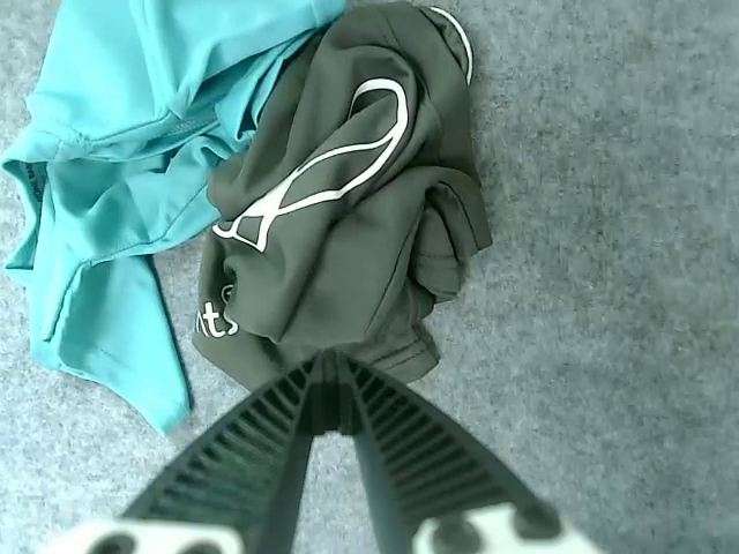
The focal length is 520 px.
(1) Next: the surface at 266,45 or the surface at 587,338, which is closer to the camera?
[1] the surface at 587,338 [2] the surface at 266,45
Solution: [2] the surface at 266,45
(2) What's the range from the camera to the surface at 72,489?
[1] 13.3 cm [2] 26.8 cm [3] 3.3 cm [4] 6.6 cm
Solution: [2] 26.8 cm
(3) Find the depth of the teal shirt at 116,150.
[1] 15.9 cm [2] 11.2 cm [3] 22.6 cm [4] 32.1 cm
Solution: [3] 22.6 cm
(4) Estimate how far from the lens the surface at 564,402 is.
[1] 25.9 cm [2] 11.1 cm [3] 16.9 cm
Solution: [1] 25.9 cm
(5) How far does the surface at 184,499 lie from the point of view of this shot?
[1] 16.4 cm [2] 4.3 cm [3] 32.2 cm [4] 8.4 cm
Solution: [4] 8.4 cm
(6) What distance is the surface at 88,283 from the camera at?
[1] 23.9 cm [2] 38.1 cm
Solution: [1] 23.9 cm
